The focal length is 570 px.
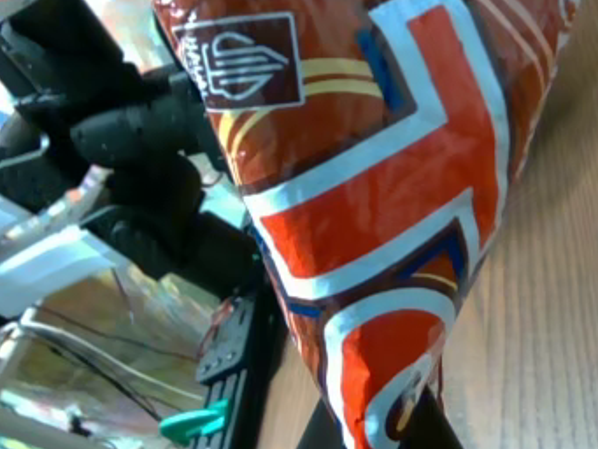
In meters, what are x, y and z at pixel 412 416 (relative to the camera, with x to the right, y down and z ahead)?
(0.015, 0.026, 0.075)

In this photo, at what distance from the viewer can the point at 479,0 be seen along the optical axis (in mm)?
67

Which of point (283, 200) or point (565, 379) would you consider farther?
point (565, 379)

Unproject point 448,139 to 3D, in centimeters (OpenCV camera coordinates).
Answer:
(1.8, -1.0, 6.6)

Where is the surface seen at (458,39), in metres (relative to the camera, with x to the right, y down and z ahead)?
(0.019, -0.022, 0.066)

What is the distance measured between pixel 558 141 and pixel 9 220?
40.6 cm

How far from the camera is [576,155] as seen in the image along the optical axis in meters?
0.305

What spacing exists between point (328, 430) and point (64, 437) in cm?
204.7

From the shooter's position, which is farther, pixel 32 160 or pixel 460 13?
pixel 32 160

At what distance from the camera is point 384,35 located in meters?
0.064

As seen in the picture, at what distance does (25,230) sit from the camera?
19.39 inches

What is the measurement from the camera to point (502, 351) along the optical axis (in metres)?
0.276

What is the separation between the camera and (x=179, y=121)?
36.2 cm

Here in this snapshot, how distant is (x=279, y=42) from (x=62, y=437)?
81.61 inches

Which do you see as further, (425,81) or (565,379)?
(565,379)

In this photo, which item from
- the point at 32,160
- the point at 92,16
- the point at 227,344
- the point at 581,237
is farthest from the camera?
the point at 227,344

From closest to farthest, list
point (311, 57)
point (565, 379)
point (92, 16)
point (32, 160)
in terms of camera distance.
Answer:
point (311, 57), point (565, 379), point (92, 16), point (32, 160)

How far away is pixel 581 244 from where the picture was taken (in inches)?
10.63

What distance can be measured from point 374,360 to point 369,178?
2.1 cm

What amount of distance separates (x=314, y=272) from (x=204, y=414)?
40.3 cm

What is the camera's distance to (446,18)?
0.215 feet

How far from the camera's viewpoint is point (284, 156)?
6.4cm
